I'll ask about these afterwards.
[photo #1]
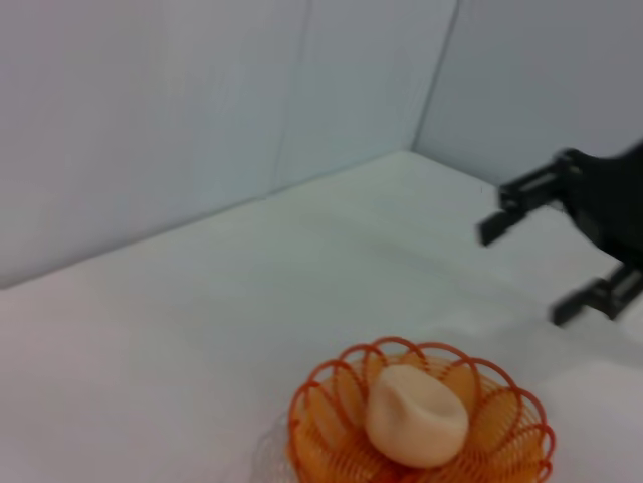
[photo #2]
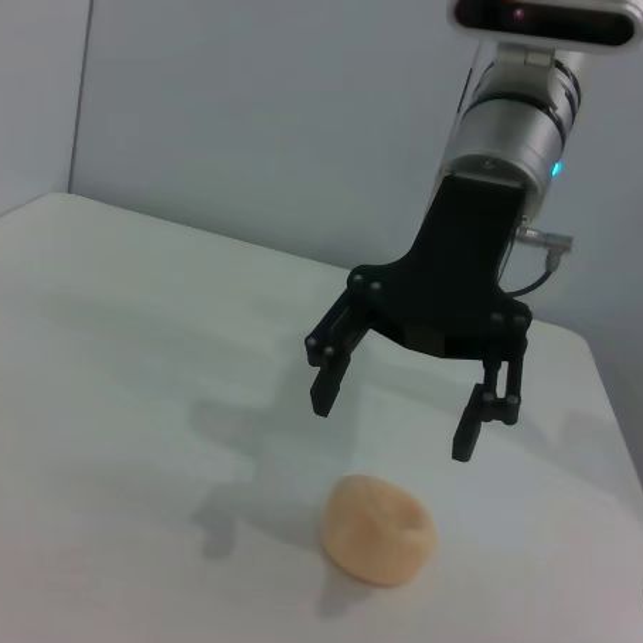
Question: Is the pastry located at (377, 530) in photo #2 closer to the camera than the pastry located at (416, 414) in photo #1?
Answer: No

